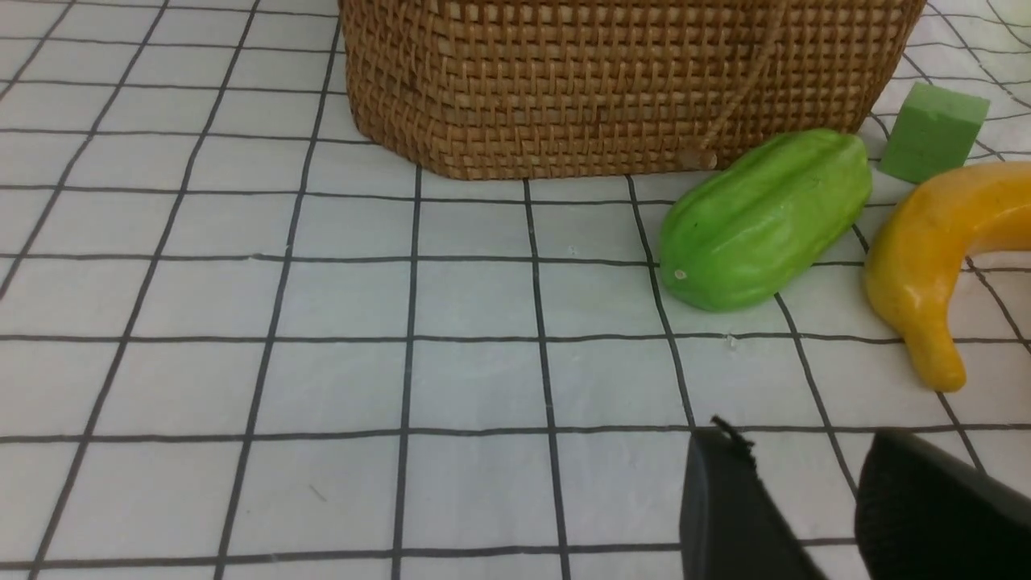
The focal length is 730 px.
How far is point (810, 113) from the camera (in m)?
0.34
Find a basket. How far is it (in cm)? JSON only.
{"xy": [510, 89], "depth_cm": 29.8}
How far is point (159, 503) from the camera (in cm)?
21.0
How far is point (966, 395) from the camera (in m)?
0.26
